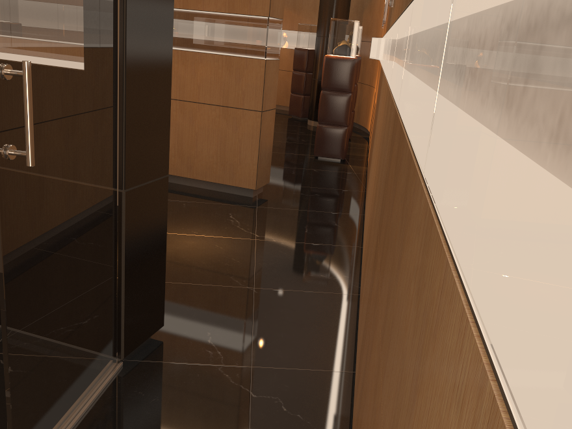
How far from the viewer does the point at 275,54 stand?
5.99 metres

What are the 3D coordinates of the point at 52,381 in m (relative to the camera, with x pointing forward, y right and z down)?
(2.27, -0.91, 0.66)

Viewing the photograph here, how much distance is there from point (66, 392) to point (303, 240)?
114 inches

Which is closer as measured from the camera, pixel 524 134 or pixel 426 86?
pixel 524 134

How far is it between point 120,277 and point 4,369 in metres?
0.87

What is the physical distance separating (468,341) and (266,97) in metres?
5.60

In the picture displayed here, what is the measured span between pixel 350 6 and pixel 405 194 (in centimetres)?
1178

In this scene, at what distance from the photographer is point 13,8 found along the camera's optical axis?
174cm

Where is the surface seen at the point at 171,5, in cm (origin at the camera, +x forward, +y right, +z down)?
(276, -54, -99)

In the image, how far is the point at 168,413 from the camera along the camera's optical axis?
103 inches

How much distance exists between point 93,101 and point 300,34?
422 inches

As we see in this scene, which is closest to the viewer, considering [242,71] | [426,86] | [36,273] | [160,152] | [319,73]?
[426,86]

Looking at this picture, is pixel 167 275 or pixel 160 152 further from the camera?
pixel 167 275

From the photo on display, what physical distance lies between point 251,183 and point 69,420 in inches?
154

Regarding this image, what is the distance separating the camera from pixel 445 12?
3.48 feet

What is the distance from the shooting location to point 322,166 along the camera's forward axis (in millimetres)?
8158

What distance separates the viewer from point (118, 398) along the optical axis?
270 cm

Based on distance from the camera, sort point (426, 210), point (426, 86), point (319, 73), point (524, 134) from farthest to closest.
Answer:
point (319, 73) → point (426, 86) → point (426, 210) → point (524, 134)

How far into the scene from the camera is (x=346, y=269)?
449 centimetres

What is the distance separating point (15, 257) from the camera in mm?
1914

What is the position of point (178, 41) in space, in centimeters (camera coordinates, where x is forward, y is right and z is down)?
(602, -112, -179)

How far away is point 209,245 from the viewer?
4725mm
